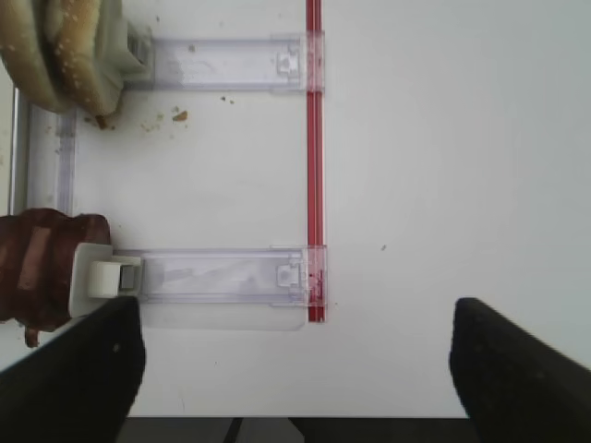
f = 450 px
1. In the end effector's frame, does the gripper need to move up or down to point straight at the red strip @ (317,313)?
Down
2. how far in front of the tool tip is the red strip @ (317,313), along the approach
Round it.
~14 cm
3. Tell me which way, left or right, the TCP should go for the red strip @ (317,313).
Right
